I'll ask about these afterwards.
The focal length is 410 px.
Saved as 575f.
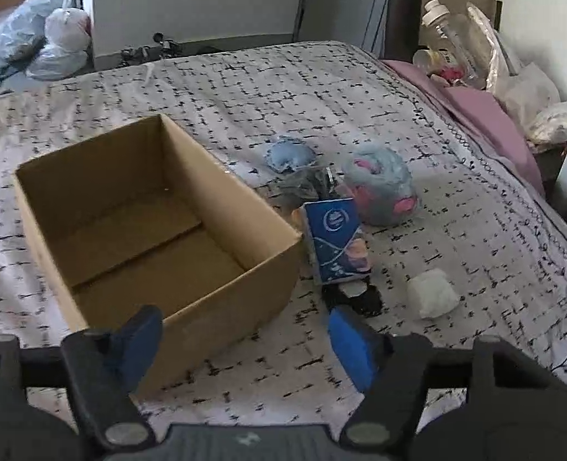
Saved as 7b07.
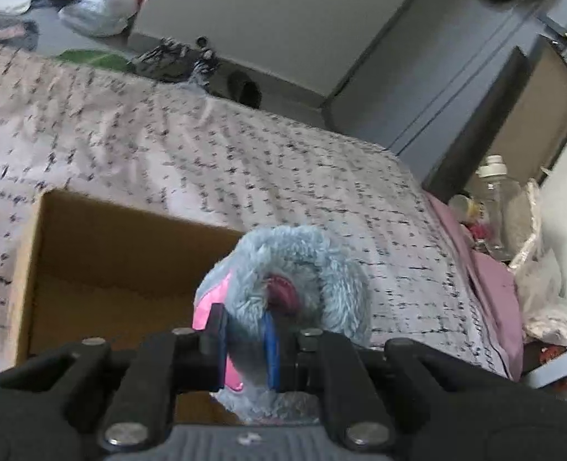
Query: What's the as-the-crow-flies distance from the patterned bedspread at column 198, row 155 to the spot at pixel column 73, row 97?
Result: About 17 centimetres.
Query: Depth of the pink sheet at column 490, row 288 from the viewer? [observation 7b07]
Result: About 70 centimetres.
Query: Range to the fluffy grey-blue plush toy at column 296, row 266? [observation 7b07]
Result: About 17 centimetres.
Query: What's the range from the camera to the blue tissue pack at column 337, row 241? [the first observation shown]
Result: About 36 centimetres.
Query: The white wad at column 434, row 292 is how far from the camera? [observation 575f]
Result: About 37 centimetres.
